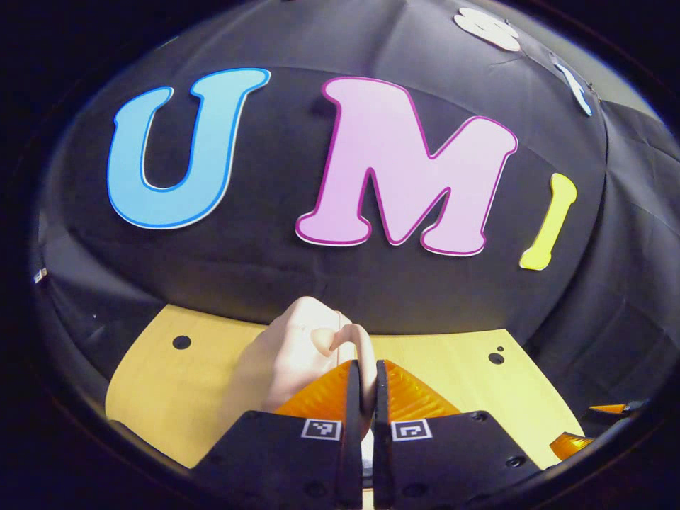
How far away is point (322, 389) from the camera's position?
9.5 cm

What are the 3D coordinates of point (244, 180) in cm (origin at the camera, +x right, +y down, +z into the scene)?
(-15.9, -13.5, 33.5)

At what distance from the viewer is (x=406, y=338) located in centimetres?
59.6

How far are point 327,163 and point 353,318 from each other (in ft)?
1.263

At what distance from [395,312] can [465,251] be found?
0.742 ft

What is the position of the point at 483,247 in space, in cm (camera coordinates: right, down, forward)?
(30.2, -2.0, 42.0)

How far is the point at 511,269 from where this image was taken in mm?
459

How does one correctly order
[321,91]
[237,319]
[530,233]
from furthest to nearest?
[237,319], [530,233], [321,91]

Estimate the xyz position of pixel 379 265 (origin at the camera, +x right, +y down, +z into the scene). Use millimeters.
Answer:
(74, 22, 432)

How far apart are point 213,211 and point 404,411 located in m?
0.404

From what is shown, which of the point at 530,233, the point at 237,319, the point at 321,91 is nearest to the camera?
the point at 321,91

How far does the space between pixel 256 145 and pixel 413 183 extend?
267 millimetres

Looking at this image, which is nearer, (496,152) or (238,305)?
(496,152)

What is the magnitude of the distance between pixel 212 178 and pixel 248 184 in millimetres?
69

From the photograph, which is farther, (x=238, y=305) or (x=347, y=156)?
(x=238, y=305)

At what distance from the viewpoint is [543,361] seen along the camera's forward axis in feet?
1.888

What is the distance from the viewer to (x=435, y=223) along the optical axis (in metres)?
0.389

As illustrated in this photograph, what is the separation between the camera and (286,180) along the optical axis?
343 millimetres

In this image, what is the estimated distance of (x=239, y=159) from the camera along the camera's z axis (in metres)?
0.315

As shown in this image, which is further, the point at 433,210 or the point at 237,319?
the point at 237,319

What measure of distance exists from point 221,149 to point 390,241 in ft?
1.142

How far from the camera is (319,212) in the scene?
14.50 inches

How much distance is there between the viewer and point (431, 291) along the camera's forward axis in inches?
18.83
